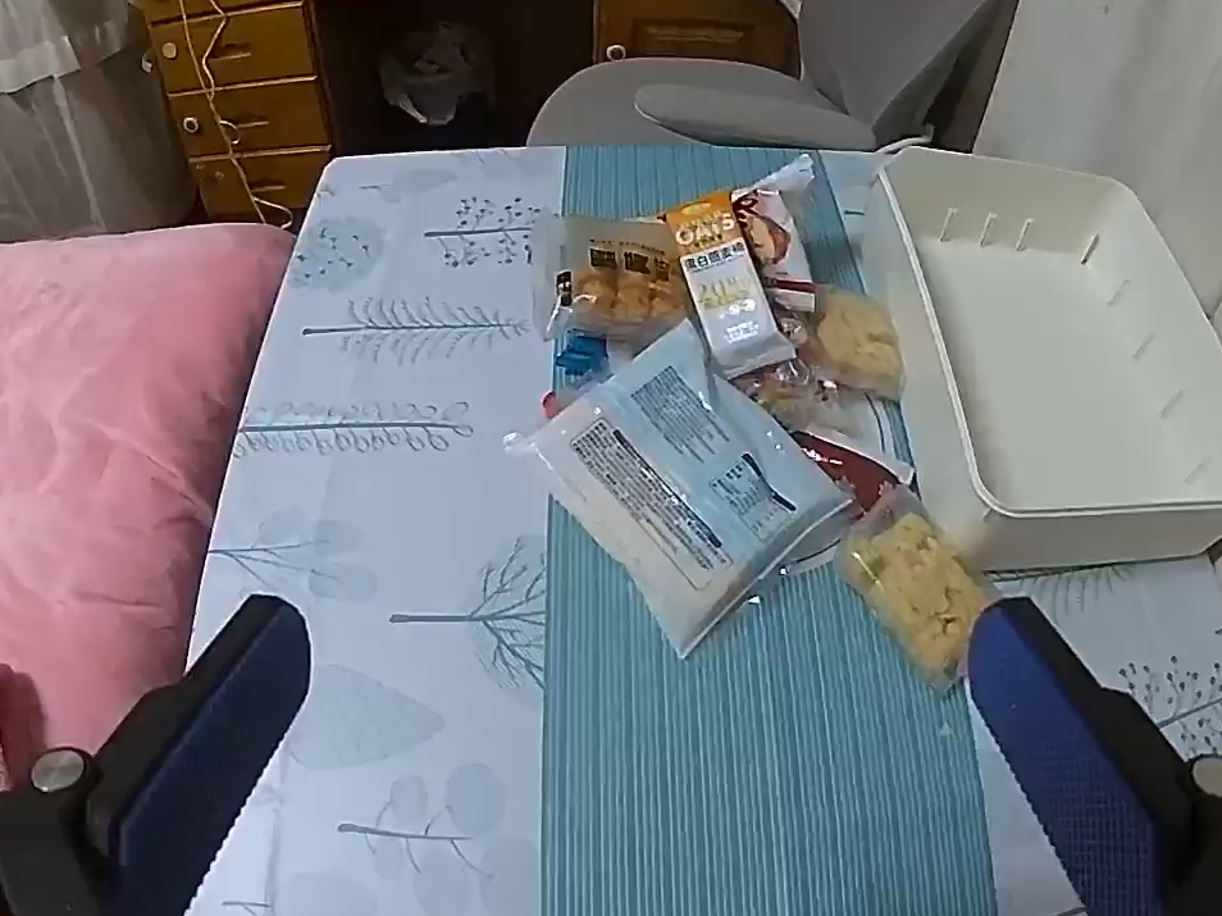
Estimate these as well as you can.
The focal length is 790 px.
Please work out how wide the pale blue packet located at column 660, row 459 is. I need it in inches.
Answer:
about 4.6 in
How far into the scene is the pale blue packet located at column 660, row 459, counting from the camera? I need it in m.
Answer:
about 0.425 m
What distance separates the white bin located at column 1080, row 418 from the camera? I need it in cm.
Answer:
about 50.8 cm
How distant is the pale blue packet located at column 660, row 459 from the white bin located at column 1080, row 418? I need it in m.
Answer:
about 0.322 m
